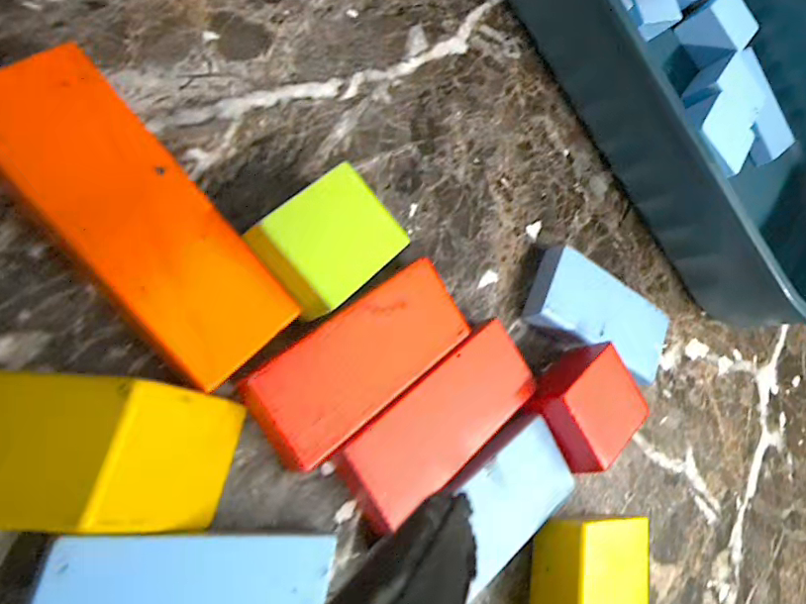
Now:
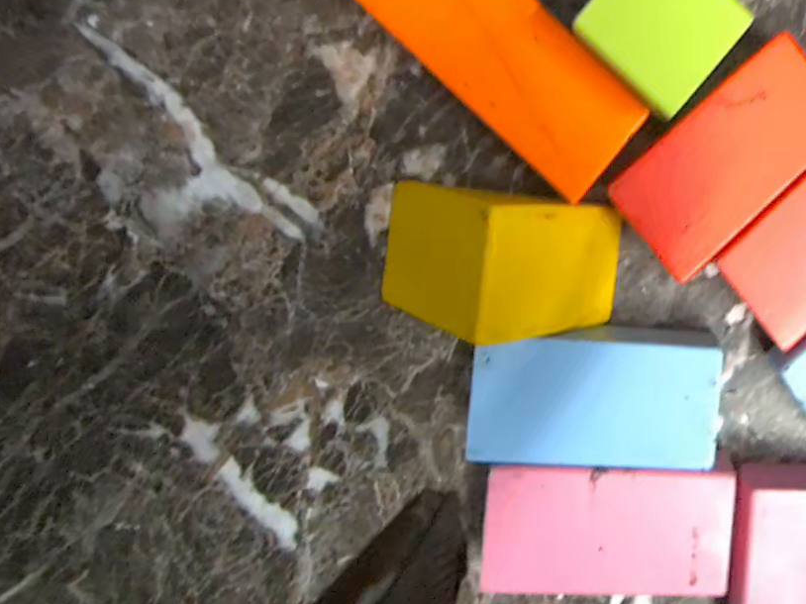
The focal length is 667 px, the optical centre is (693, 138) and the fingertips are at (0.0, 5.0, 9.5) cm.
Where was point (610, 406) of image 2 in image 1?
out of view
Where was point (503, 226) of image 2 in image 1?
[144, 401]
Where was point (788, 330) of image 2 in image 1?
[400, 512]
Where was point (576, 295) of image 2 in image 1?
[190, 490]
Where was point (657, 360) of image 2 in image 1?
[268, 552]
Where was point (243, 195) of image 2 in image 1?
out of view
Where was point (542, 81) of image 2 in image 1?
[199, 274]
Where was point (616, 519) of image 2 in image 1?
out of view
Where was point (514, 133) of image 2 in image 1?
[158, 319]
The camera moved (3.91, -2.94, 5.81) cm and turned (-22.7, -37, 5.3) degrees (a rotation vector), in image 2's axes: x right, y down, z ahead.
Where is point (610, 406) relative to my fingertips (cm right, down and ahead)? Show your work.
Same point in image 1: out of view, so can't triangulate
Depth by eye ≈ 16.0 cm
Right of the camera ≈ -2.0 cm
Down from the camera ≈ 6.0 cm
Offset = (right, down, depth) − fingertips = (-2.0, 6.0, 16.0) − (0.0, 5.0, 9.5) = (-2.0, 1.0, 6.5) cm
If I closed now, would that point be between the fingertips? no
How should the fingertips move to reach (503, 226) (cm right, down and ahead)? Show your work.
Same point in image 1: (144, 401)
Lens distortion: small
With the camera's turn undone = (144, 401) rotated by (22.7, 37, -5.3) degrees = (689, 111)
Disparity in x = 689 − 503 = 186 px
Pixels from centre = 689 − 693 = -4 px
Depth = (focal length × move right − pixels from centre × move ahead) / disparity = (667 × 3.91 − (-4) × 5.81) / 186 = (2607.97 − (-23.24)) / 186 = 2631.21 / 186 = 14.1 cm
Right of the camera ≈ -4.0 cm
Down from the camera ≈ 1.7 cm
Offset = (right, down, depth) − fingertips = (-4.0, 1.7, 14.1) − (0.0, 5.0, 9.5) = (-4.0, -3.3, 4.6) cm
If I closed now, would that point be between the fingertips? no
